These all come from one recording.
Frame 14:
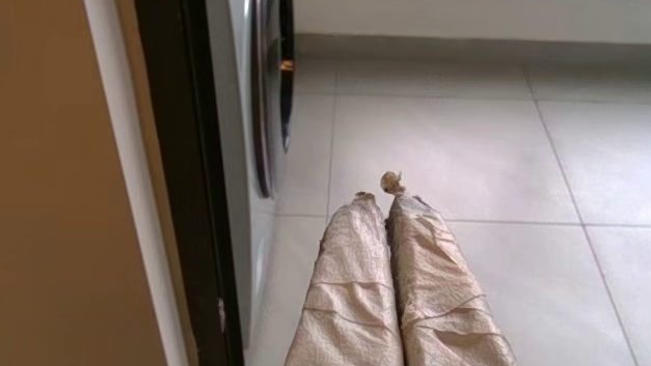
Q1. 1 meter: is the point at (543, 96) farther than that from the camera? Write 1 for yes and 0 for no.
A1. 1

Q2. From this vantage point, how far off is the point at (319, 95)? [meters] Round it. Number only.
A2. 1.9

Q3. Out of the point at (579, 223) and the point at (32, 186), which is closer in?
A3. point at (32, 186)

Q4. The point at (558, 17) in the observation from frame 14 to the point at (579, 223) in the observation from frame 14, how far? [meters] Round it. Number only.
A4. 0.7

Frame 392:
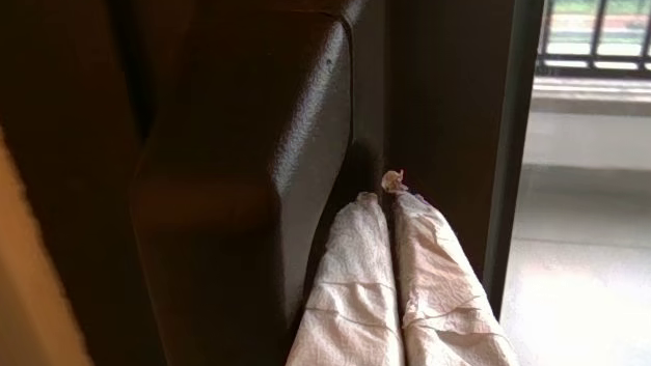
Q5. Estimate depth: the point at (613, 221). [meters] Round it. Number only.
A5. 1.7

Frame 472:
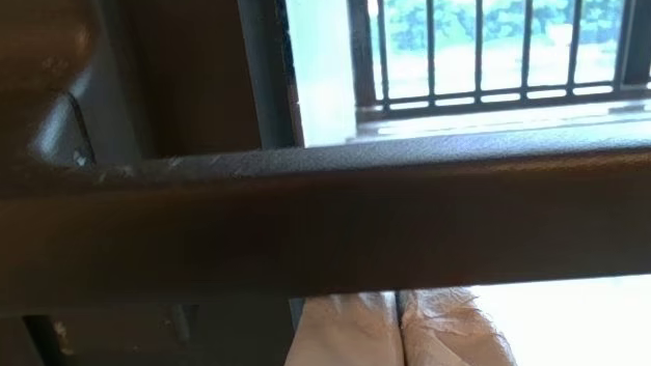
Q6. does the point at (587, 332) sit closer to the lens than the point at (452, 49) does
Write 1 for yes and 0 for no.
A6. 1

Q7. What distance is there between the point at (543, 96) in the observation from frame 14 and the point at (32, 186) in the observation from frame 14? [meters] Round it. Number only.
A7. 1.7

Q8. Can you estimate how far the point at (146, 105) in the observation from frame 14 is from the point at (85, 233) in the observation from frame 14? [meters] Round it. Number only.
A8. 0.1

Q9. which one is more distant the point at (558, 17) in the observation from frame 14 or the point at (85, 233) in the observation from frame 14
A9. point at (558, 17) in the observation from frame 14

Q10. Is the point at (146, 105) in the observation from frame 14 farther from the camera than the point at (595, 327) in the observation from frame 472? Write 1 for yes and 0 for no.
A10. 0

